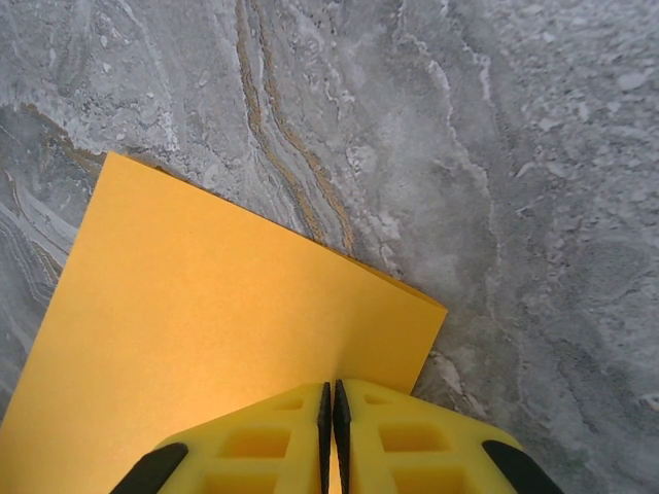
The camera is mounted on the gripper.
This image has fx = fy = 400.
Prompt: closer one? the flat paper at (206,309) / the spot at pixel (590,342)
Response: the spot at pixel (590,342)

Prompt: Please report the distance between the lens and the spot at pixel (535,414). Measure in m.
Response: 0.079 meters

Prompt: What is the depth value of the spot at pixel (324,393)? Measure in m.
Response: 0.082 meters

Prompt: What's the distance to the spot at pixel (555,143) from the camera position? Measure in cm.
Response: 7.2 centimeters

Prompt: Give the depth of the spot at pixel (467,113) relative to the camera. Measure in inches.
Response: 3.0 inches

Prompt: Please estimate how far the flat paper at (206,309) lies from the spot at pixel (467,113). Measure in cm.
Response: 7.7 centimeters

